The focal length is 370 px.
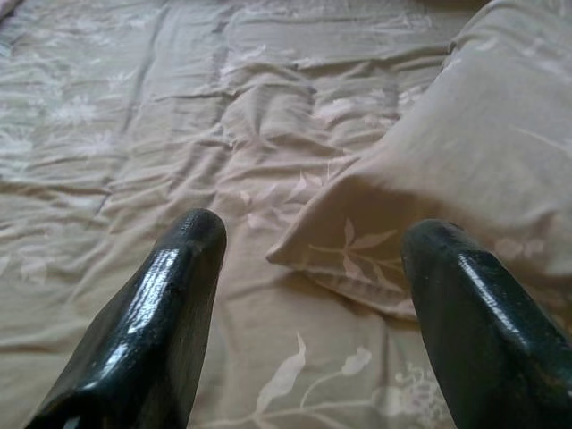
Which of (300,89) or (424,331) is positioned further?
(300,89)

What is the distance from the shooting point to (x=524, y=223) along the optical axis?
0.872 feet

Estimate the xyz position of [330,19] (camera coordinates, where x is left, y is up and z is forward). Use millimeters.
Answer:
(-92, 414, 751)

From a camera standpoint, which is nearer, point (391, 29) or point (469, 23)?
point (469, 23)

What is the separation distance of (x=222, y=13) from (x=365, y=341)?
754 mm

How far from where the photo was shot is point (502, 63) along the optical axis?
43.0cm

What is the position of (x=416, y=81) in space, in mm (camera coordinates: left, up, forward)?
(-220, 226, 604)

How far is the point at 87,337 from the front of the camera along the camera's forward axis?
0.061 meters

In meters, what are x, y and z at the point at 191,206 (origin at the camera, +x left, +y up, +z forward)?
(0.113, 0.009, 0.426)

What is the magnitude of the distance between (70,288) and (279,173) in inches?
10.40

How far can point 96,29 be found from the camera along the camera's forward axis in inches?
30.03

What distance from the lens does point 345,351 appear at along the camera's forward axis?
0.311 metres

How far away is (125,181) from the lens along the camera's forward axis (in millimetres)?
459

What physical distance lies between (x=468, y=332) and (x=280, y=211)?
0.353m

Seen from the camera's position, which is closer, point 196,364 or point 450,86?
point 196,364

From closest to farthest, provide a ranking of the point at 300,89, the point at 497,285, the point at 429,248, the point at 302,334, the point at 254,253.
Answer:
the point at 497,285, the point at 429,248, the point at 302,334, the point at 254,253, the point at 300,89

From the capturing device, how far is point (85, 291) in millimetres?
358

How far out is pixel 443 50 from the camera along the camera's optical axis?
0.653 m

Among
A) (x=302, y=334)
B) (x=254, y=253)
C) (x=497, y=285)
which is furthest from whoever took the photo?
(x=254, y=253)

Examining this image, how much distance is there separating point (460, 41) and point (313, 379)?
538 millimetres

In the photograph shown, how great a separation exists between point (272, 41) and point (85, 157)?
16.36 inches

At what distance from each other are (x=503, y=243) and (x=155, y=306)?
27.7cm

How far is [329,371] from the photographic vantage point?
30.1 centimetres
